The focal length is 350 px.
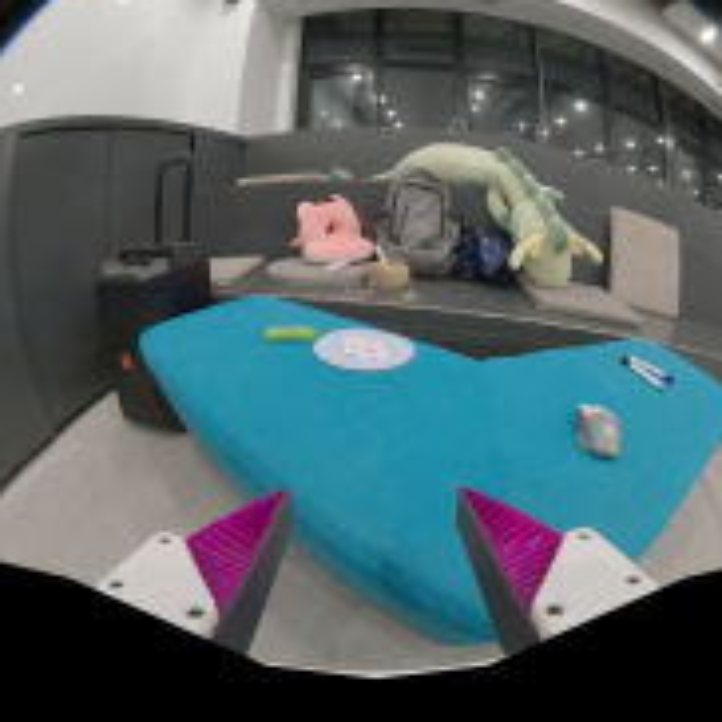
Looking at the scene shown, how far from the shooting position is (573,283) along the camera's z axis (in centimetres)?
134.6

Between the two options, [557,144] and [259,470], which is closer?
[259,470]

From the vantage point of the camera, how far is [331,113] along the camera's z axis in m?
2.535

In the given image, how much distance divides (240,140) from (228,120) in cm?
23.6

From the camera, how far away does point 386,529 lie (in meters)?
0.315

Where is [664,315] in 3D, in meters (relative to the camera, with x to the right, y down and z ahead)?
(1.457, -0.226, 1.172)

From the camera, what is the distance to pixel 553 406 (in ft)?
1.668

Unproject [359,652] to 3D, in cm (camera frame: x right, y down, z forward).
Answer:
(-1.2, 55.7, 48.3)

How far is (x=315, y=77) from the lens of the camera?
2371mm

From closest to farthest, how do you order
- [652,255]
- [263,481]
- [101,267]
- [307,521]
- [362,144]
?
1. [307,521]
2. [263,481]
3. [101,267]
4. [652,255]
5. [362,144]

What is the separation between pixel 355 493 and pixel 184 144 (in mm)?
1790

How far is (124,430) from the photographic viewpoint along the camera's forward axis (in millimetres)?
1015

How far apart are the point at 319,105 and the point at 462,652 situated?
3.596 metres

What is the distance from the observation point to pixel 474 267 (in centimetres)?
132.1

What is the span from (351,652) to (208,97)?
9.518 ft

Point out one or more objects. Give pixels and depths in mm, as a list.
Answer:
- curved turquoise table (430, 438): 446 mm
- grey sofa (311, 279): 1181 mm
- small grey computer mouse (601, 426): 393 mm
- round white disc (366, 347): 709 mm
- pink plush toy (327, 232): 1458 mm
- long green plush toy (529, 216): 1105 mm

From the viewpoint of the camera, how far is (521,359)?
68.5 centimetres

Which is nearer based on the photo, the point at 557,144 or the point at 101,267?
the point at 101,267
